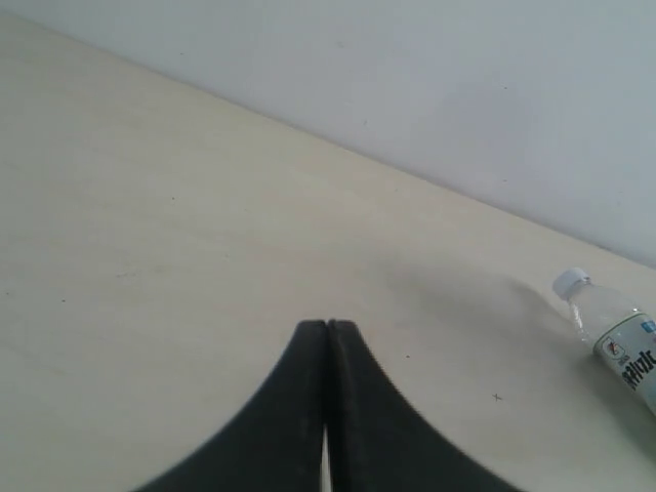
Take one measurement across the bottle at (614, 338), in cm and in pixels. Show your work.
Actual span ~ 6.6 cm
Edges: (597, 355), (643, 312)
Span in pixels = sqrt((643 - 597)**2 + (355 - 312)**2) = 63 px
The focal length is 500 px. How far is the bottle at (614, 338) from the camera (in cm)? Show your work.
Distance = focal length * actual span / span in pixels = 500 * 6.6 / 63 = 52.4 cm
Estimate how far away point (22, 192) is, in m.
0.38
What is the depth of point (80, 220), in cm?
37.9
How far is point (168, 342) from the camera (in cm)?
33.0
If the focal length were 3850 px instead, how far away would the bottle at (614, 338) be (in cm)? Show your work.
Distance = focal length * actual span / span in pixels = 3850 * 6.6 / 63 = 403.3 cm
